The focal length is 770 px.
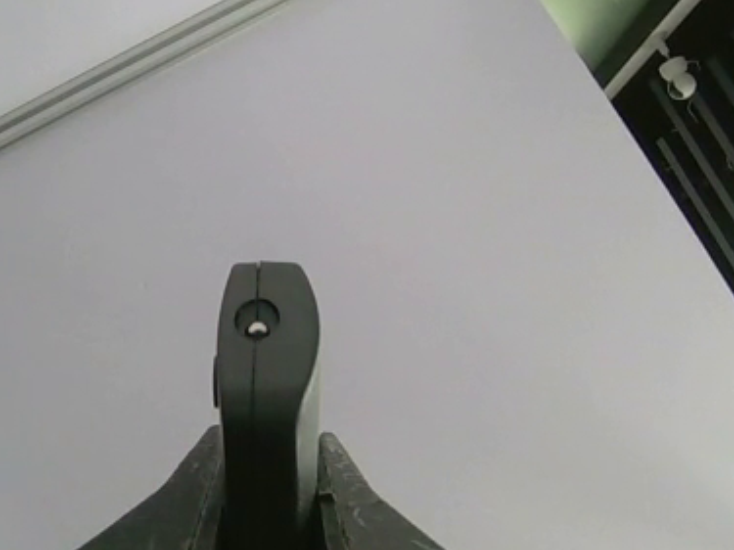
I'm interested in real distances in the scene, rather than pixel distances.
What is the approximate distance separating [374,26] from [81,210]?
43.0 centimetres

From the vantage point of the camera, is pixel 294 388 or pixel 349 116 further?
pixel 349 116

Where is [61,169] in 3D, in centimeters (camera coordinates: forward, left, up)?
(92.2, 37.8, 13.2)

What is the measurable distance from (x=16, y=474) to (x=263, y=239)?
403mm

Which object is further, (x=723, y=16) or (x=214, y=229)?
(x=723, y=16)

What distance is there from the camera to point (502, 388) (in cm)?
89.7

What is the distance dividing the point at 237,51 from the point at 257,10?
55 millimetres

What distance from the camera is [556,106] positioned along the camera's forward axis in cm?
97.6

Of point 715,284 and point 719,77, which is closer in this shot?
point 715,284

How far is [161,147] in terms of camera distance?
936 mm

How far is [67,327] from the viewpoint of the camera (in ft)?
2.888

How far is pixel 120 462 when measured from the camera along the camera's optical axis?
850 mm

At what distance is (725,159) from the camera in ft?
8.152

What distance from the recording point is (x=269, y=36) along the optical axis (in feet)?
3.201

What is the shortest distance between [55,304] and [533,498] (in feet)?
1.983

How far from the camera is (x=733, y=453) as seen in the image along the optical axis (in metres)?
0.898

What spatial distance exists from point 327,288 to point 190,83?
31.2 centimetres

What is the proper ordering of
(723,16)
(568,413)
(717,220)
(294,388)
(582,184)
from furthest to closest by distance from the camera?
(717,220) > (723,16) > (582,184) > (568,413) > (294,388)

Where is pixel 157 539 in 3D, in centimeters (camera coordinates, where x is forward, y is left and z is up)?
(8.5, 2.5, -3.1)

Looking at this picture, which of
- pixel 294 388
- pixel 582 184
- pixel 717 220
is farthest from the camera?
pixel 717 220

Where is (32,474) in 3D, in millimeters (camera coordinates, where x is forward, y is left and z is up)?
(838, 391, -232)

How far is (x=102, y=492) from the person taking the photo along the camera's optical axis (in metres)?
0.840

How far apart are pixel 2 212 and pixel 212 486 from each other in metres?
0.912
